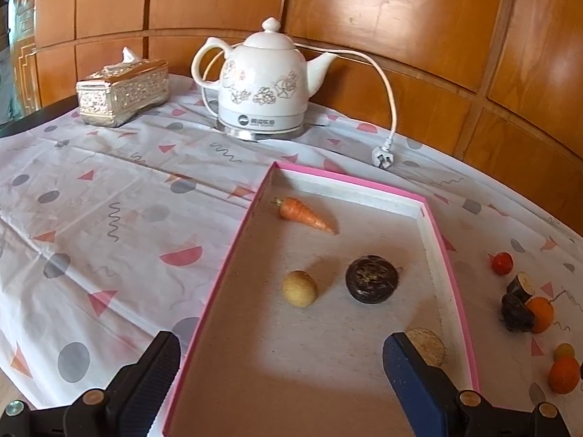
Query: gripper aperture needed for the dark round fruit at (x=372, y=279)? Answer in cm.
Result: 4.0 cm
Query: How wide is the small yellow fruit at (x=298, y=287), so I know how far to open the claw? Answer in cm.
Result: 2.3 cm
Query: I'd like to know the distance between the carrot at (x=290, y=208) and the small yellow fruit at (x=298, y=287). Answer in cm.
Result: 10.4 cm
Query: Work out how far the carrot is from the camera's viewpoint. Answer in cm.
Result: 29.1 cm
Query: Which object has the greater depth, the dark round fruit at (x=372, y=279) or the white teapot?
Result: the white teapot
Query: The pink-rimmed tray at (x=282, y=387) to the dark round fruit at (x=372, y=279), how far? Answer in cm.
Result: 10.7 cm
